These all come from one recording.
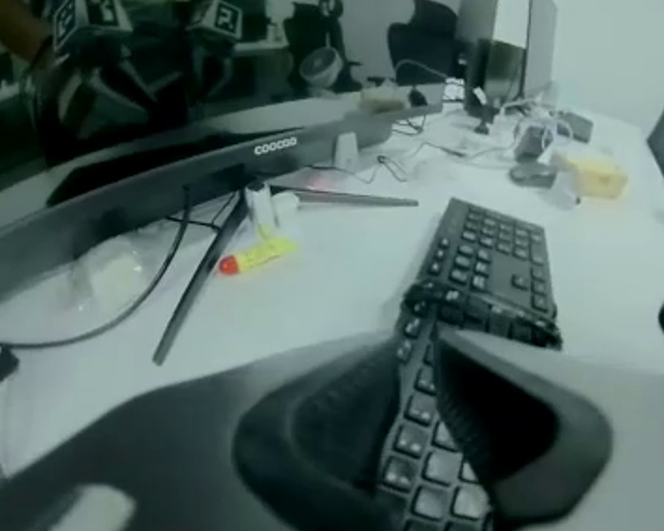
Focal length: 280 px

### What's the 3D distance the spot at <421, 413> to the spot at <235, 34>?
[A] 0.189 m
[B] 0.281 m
[B] 0.281 m

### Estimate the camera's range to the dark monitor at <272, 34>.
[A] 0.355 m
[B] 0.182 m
[B] 0.182 m

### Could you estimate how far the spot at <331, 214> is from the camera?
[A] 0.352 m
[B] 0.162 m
[A] 0.352 m

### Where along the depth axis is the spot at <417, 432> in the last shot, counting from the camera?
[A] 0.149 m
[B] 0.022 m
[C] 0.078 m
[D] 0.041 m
[A] 0.149 m

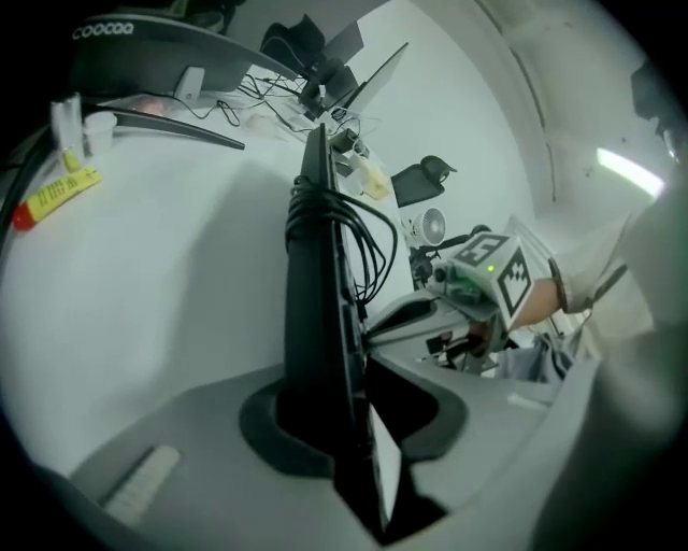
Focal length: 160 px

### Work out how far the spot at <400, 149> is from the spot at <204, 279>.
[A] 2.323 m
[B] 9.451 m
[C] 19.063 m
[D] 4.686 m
[A] 2.323 m

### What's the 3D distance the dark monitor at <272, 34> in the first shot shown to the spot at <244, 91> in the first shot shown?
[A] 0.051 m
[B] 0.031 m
[A] 0.051 m

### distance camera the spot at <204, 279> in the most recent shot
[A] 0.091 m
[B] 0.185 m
[A] 0.091 m

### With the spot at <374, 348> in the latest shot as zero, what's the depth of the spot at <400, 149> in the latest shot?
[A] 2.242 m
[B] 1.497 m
[B] 1.497 m

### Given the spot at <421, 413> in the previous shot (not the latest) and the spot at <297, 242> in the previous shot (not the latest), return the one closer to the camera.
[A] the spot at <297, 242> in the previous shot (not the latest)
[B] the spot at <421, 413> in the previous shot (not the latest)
[B] the spot at <421, 413> in the previous shot (not the latest)

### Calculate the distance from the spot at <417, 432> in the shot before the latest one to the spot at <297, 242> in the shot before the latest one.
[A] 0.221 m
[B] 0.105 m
[A] 0.221 m

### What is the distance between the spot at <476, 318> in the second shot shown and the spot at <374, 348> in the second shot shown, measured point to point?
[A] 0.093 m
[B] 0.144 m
[A] 0.093 m

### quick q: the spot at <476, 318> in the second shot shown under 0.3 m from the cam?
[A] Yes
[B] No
[A] Yes

